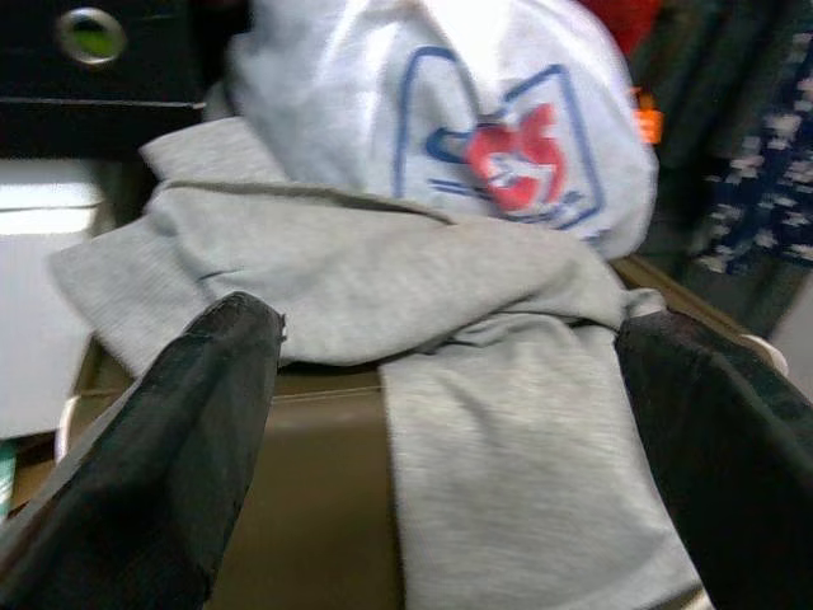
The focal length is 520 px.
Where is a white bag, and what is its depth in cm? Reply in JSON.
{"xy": [470, 115], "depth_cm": 30.0}
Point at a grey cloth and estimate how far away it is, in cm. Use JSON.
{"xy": [419, 281], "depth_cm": 23.5}
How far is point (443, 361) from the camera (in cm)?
23.8
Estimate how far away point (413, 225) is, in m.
0.263
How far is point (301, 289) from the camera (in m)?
0.211
